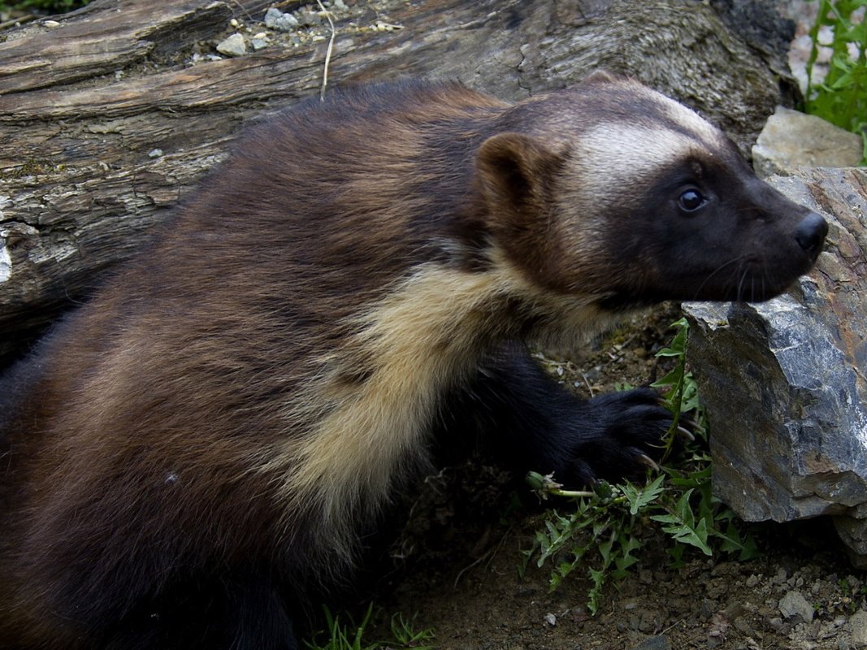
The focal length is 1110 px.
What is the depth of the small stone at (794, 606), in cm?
425.4
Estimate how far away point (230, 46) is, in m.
5.520
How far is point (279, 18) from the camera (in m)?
5.645
